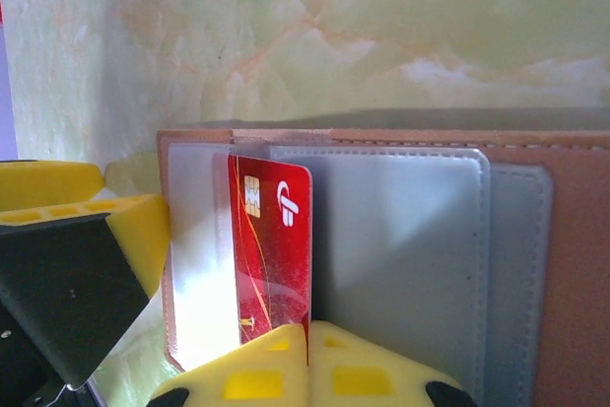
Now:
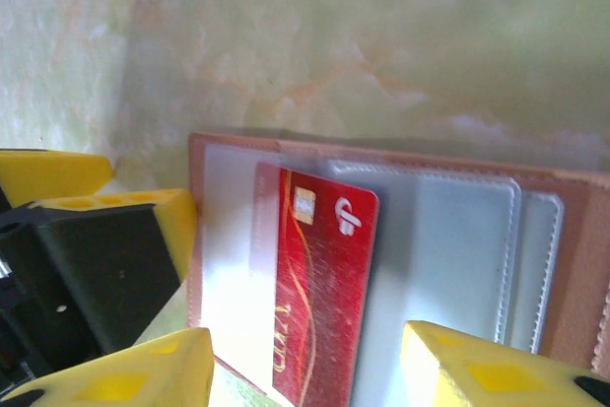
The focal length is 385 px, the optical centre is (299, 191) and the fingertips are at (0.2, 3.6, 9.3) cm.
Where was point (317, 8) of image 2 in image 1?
out of view
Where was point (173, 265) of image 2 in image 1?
[138, 280]
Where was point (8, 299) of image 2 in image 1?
out of view
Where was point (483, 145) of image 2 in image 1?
[446, 97]
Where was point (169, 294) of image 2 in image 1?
[136, 313]
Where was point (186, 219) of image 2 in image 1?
[155, 227]
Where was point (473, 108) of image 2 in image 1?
[431, 50]
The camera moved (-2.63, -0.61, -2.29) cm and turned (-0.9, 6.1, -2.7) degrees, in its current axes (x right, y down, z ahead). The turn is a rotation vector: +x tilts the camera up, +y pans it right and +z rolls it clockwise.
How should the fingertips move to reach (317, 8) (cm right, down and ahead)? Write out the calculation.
Same point in image 1: out of view, so can't triangulate
Depth ≈ 12.7 cm
Right of the camera = (x - centre x) · depth / focal length = (317 - 299) · 12.7 / 385 = 0.6 cm
Down from the camera = (y - centre y) · depth / focal length = (8 - 191) · 12.7 / 385 = -6.0 cm
From the fingertips = (right, down, depth) - fingertips = (0.6, -6.0, 12.7) - (0.2, 3.6, 9.3) = (0.4, -9.6, 3.4) cm
Would closing now pinch that exact spot? no
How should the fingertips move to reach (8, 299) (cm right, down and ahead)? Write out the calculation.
Same point in image 1: out of view, so can't triangulate
Depth ≈ 11.6 cm
Right of the camera = (x - centre x) · depth / focal length = (8 - 299) · 11.6 / 385 = -8.8 cm
Down from the camera = (y - centre y) · depth / focal length = (299 - 191) · 11.6 / 385 = 3.3 cm
From the fingertips = (right, down, depth) - fingertips = (-8.8, 3.3, 11.6) - (0.2, 3.6, 9.3) = (-9.0, -0.3, 2.3) cm
Would closing now pinch that exact spot? no
